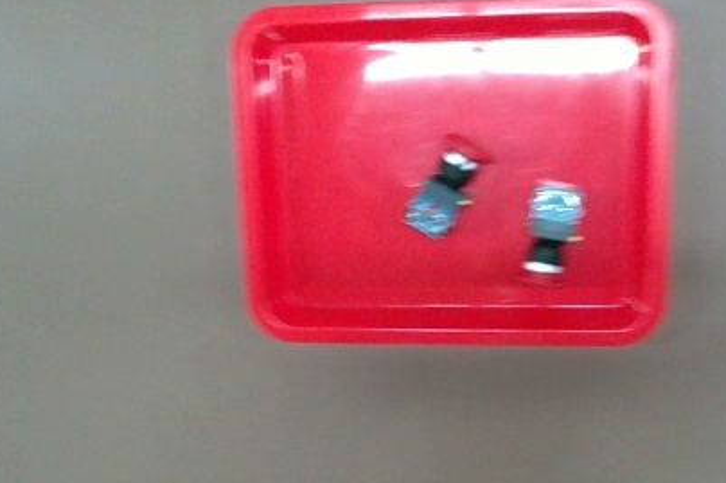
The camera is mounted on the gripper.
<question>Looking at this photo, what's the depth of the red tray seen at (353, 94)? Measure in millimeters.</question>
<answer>Approximately 560 mm.</answer>
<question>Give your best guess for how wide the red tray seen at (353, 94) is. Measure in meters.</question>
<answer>Approximately 0.333 m.</answer>
